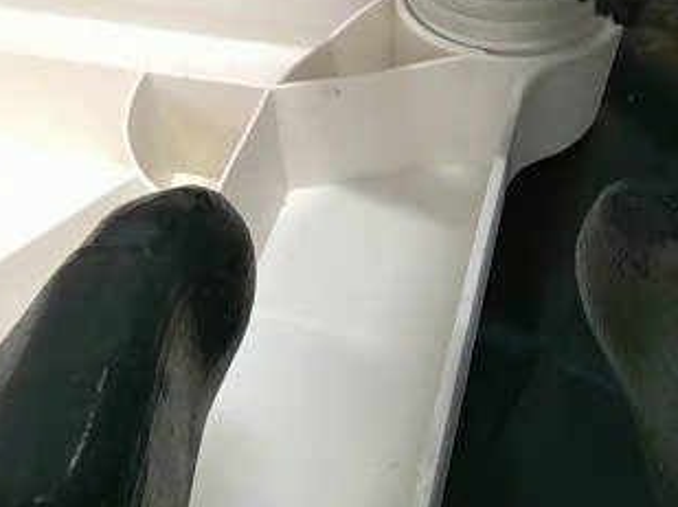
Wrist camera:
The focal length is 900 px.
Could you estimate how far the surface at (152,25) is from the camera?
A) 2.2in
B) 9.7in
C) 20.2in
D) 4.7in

B

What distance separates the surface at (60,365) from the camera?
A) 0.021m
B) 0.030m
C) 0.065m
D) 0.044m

C

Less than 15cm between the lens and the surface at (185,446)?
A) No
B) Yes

B

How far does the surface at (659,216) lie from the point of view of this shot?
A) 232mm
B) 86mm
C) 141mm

B

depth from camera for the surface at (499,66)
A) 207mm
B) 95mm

A

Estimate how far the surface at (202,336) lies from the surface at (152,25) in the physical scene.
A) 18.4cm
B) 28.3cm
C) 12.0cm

A

